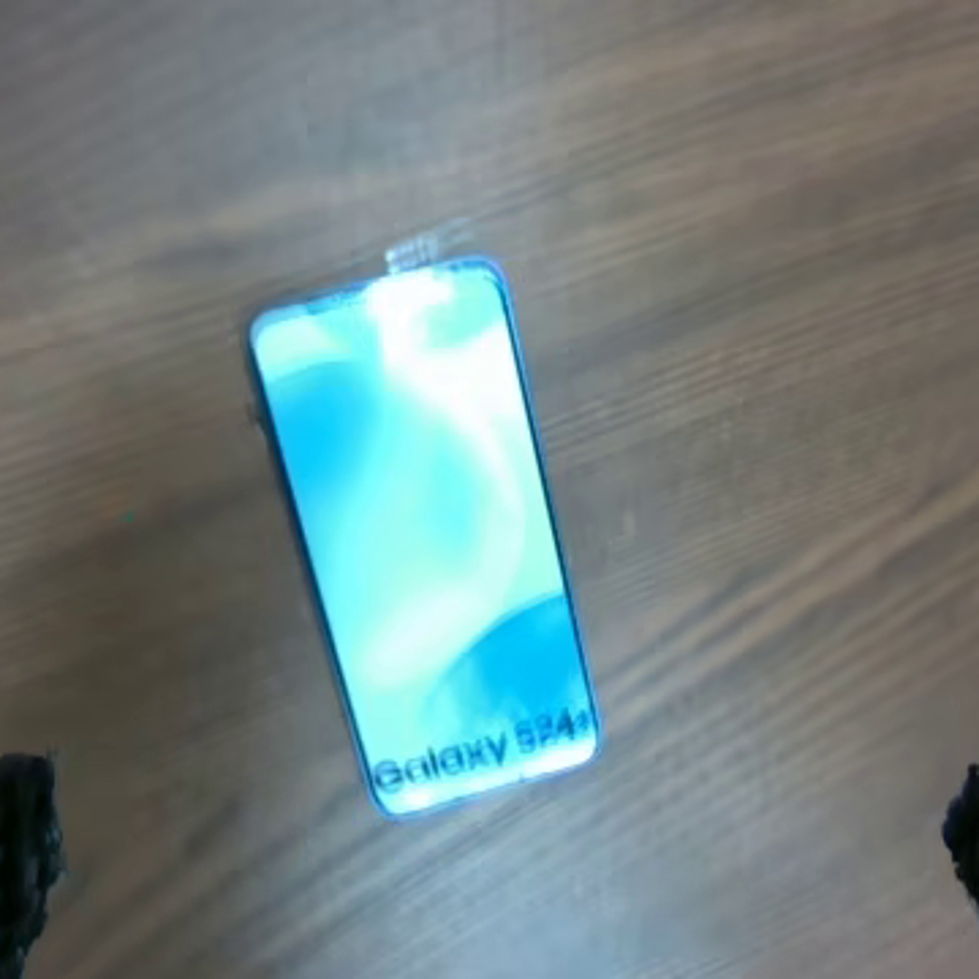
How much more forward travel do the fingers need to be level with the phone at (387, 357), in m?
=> Looks like 0.172 m.
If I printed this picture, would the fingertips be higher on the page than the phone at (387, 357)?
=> No.
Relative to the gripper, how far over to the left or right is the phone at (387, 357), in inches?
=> Close to 1.1 in left.
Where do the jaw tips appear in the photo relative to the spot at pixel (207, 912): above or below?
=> The jaw tips appear above the spot at pixel (207, 912) in the photo.
